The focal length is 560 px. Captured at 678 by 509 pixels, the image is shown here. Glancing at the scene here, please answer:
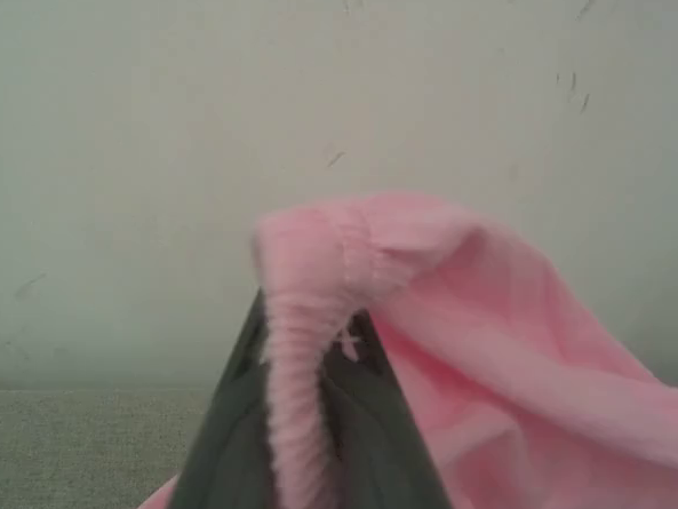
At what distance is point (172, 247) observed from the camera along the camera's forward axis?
1.348 feet

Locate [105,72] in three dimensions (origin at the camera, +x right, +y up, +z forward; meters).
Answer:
(-0.140, 0.109, 0.329)

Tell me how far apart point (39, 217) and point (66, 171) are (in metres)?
0.042

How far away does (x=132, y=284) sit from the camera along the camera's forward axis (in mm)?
423

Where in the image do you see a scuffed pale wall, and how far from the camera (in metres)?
(58, 40), 0.313 metres

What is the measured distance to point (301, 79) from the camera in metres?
0.355

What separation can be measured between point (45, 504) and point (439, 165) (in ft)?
1.027

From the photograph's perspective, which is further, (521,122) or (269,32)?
(521,122)

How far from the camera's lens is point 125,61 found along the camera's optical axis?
12.87 inches

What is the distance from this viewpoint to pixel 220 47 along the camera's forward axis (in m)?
0.332

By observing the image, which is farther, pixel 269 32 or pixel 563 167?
pixel 563 167

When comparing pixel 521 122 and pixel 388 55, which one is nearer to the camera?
pixel 388 55

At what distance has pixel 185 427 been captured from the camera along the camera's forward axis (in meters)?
0.331

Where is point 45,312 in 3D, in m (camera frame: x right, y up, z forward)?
(-0.220, -0.043, 0.423)

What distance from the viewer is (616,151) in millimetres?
437

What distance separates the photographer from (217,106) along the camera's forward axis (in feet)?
1.164

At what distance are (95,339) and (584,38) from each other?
16.62 inches

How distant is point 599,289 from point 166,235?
0.387m

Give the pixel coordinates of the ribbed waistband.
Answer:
(297,429)
